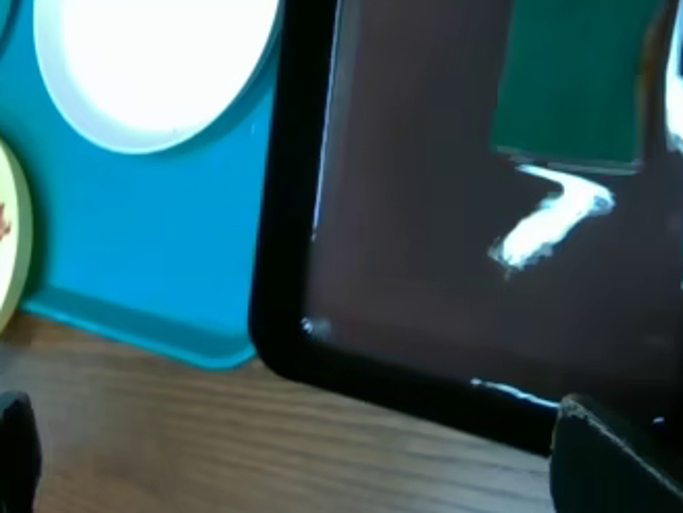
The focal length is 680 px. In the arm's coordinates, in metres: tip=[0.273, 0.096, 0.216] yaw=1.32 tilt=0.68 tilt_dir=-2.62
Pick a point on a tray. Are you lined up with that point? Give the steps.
Tray: pixel (146, 217)
Where the gripper would land if lowered straight down: (548, 281)
Gap right in the picture ≈ -0.228 m
Gap up in the picture ≈ 0.023 m
Picture right, in the arm's axes = (cos(yaw), sin(yaw)) = (cos(1.32), sin(1.32)) = (0.248, 0.969)
Picture up, in the arm's axes = (-sin(yaw), cos(yaw)) = (-0.969, 0.248)
Move = gap right × picture right + gap up × picture up = -0.228 × (0.248, 0.969) + 0.023 × (-0.969, 0.248) = (-0.079, -0.215) m
Goal = tip + move = (0.273, 0.096) + (-0.079, -0.215) = (0.194, -0.119) m
Length of the move = √((-0.079)² + (-0.215)²) = 0.229 m
Lined up (within 0.02 m)? 0.229 ≥ 0.02, so no
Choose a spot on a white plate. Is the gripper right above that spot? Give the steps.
White plate: pixel (157, 5)
Where the gripper would land if lowered straight down: (548, 281)
Gap right in the picture ≈ -0.219 m
Gap up in the picture ≈ 0.149 m
Picture right, in the arm's axes = (cos(yaw), sin(yaw)) = (cos(1.32), sin(1.32)) = (0.248, 0.969)
Picture up, in the arm's axes = (-sin(yaw), cos(yaw)) = (-0.969, 0.248)
Move = gap right × picture right + gap up × picture up = -0.219 × (0.248, 0.969) + 0.149 × (-0.969, 0.248) = (-0.199, -0.175) m
Goal = tip + move = (0.273, 0.096) + (-0.199, -0.175) = (0.074, -0.079) m
Length of the move = √((-0.199)² + (-0.175)²) = 0.265 m
Lined up (within 0.02 m)? 0.265 ≥ 0.02, so no
